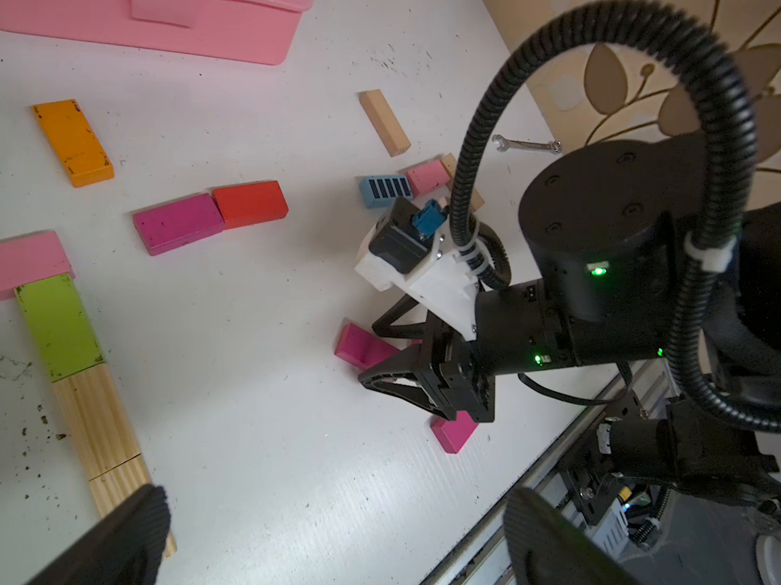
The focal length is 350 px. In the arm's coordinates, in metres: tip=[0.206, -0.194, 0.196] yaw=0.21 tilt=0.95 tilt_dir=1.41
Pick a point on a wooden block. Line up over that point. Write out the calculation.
Wooden block: at (373, 101)
Where the gripper would land: (224, 476)
Gap right in the image ≈ 0.121 m
Gap up in the image ≈ 0.370 m
Image right, in the arm's axes = (cos(yaw), sin(yaw)) = (cos(0.21), sin(0.21)) = (0.978, 0.208)
Image up, in the arm's axes = (-sin(yaw), cos(yaw)) = (-0.208, 0.978)
Move = gap right × image right + gap up × image up = 0.121 × (0.978, 0.208) + 0.370 × (-0.208, 0.978) = (0.041, 0.387) m
New position = tip + move = (0.206, -0.194) + (0.041, 0.387) = (0.247, 0.193) m
Length of the move = √(0.041² + 0.387²) = 0.389 m
Lined up already (within 0.02 m)? 0.389 ≥ 0.02, so no
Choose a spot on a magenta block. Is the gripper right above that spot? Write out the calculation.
Magenta block: at (170, 225)
Where the gripper would land: (224, 476)
Gap right in the image ≈ -0.061 m
Gap up in the image ≈ 0.164 m
Image right, in the arm's axes = (cos(yaw), sin(yaw)) = (cos(0.21), sin(0.21)) = (0.978, 0.208)
Image up, in the arm's axes = (-sin(yaw), cos(yaw)) = (-0.208, 0.978)
Move = gap right × image right + gap up × image up = -0.061 × (0.978, 0.208) + 0.164 × (-0.208, 0.978) = (-0.094, 0.148) m
New position = tip + move = (0.206, -0.194) + (-0.094, 0.148) = (0.112, -0.046) m
Length of the move = √((-0.094)² + 0.148²) = 0.175 m
Lined up (within 0.02 m)? 0.175 ≥ 0.02, so no
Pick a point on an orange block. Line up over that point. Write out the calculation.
Orange block: at (63, 121)
Where the gripper would land: (224, 476)
Gap right in the image ≈ -0.141 m
Gap up in the image ≈ 0.221 m
Image right, in the arm's axes = (cos(yaw), sin(yaw)) = (cos(0.21), sin(0.21)) = (0.978, 0.208)
Image up, in the arm's axes = (-sin(yaw), cos(yaw)) = (-0.208, 0.978)
Move = gap right × image right + gap up × image up = -0.141 × (0.978, 0.208) + 0.221 × (-0.208, 0.978) = (-0.184, 0.187) m
New position = tip + move = (0.206, -0.194) + (-0.184, 0.187) = (0.022, -0.007) m
Length of the move = √((-0.184)² + 0.187²) = 0.262 m
Lined up already (within 0.02 m)? 0.262 ≥ 0.02, so no
